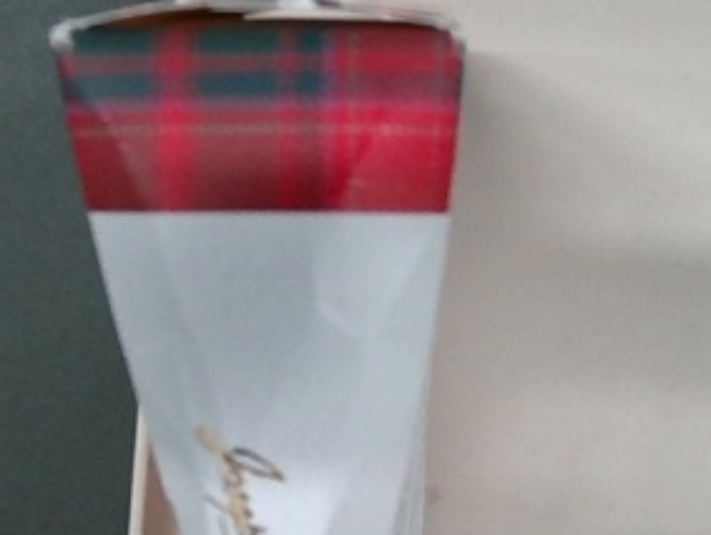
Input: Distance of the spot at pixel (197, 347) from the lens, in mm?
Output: About 116 mm
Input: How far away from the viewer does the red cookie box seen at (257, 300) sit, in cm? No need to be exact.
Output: About 12 cm
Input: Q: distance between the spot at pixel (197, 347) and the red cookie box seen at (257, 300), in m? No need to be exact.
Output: About 0.01 m
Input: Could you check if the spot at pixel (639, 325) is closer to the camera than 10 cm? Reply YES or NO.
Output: NO
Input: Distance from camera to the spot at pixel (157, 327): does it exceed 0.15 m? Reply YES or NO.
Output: NO
